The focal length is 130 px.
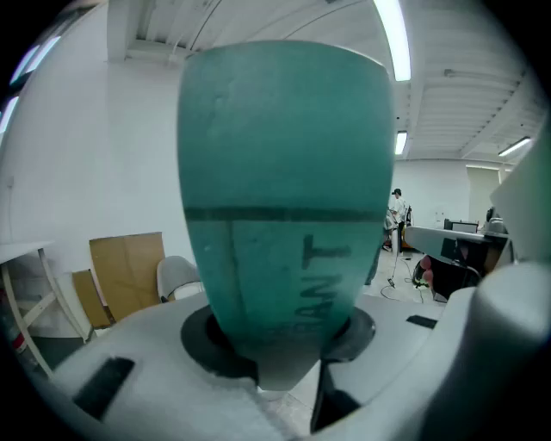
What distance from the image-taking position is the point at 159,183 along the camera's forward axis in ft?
2.658

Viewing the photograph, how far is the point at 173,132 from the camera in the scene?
809mm

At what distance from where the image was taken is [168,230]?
0.876 metres

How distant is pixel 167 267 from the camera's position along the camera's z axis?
2.612 ft

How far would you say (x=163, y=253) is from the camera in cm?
82.1

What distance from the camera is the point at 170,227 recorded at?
887mm
